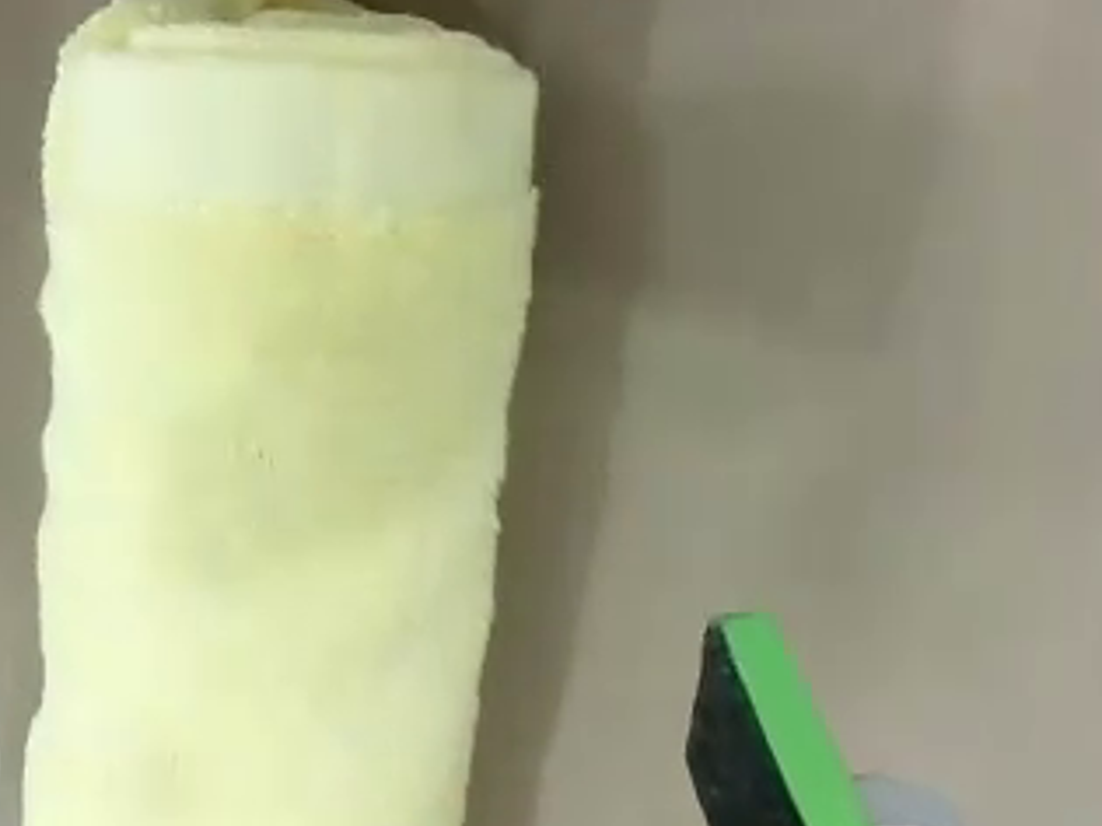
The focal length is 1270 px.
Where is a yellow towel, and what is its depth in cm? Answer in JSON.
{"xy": [274, 551], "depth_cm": 18.2}
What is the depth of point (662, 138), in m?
0.216
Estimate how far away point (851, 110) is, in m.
0.205
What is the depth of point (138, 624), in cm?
18.3
